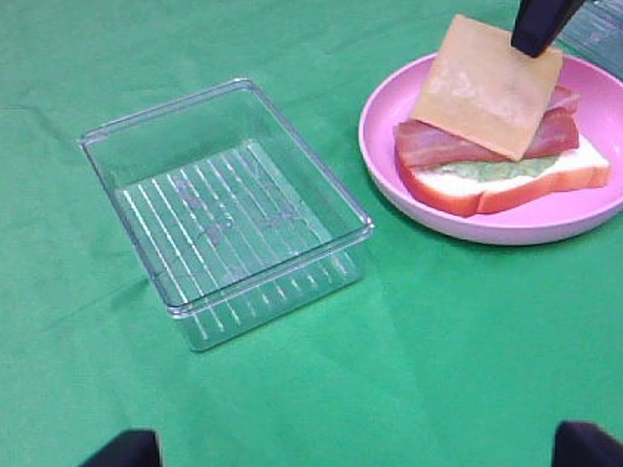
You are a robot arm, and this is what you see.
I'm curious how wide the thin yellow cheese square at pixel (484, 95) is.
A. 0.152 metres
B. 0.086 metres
B
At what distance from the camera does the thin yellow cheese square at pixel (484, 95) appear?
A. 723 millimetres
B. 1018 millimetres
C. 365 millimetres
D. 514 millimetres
D
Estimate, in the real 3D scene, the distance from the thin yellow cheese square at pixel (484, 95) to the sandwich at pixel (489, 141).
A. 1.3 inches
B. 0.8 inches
A
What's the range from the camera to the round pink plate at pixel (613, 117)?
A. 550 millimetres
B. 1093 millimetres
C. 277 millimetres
A
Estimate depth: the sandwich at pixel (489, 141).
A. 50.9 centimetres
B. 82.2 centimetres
A
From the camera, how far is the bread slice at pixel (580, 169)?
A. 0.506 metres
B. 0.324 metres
A
